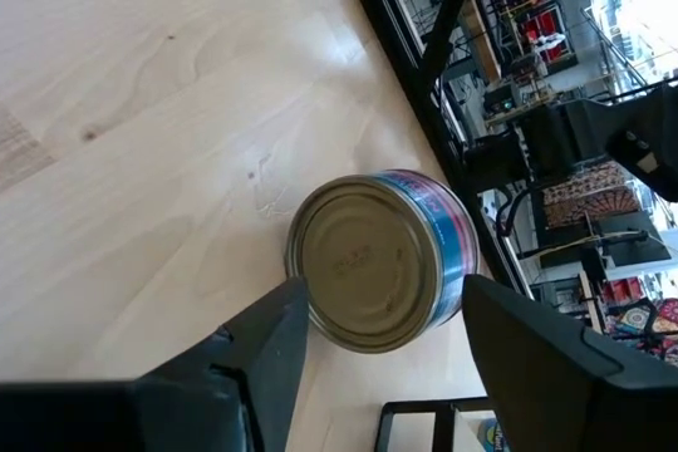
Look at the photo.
The blue-and-red-labelled tin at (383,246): how far in front of the fingers, along the direction the hand points?
a: 54 millimeters
b: 198 millimeters
c: 128 millimeters
d: 83 millimeters

a: 54 millimeters

